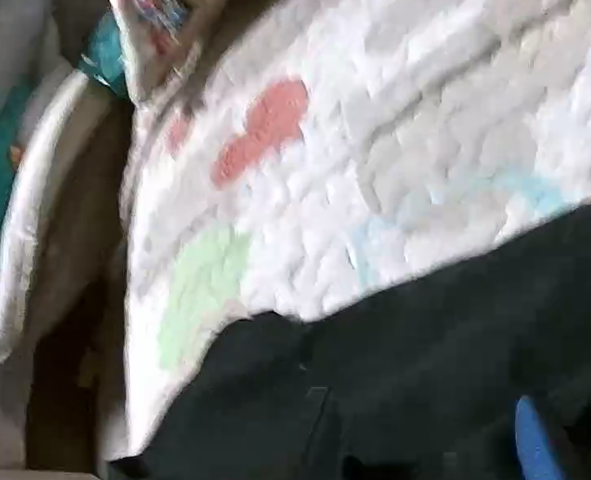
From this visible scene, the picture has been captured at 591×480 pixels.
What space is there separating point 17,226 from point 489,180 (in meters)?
0.562

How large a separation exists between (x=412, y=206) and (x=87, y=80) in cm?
46.4

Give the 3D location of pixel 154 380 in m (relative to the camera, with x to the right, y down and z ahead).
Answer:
(-0.099, 0.091, 0.323)

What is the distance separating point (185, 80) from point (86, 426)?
3.392ft

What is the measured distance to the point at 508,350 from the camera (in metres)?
0.140

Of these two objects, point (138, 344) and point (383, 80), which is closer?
point (383, 80)

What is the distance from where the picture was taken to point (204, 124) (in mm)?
411

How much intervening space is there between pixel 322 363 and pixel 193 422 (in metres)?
0.082

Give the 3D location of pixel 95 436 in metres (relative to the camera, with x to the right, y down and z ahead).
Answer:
(-0.542, 0.482, 1.160)

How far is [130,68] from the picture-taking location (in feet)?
1.335

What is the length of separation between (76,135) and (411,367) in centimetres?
49.3

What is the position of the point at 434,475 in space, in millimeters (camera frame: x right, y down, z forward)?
(42, 77, 146)

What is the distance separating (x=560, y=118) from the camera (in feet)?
0.598

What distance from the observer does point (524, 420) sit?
0.097 meters

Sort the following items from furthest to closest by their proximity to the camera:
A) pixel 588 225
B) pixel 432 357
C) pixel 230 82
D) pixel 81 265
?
pixel 81 265 → pixel 230 82 → pixel 432 357 → pixel 588 225

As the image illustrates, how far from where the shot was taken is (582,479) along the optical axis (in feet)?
0.226

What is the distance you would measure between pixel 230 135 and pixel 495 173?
0.225 meters

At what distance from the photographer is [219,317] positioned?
28.9 cm

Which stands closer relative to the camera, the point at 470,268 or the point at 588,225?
the point at 588,225

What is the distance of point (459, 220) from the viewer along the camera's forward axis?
201mm

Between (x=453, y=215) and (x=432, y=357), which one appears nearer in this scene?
(x=432, y=357)

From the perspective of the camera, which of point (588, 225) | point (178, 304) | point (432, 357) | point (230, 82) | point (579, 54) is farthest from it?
point (230, 82)

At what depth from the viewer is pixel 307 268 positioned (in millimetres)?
255
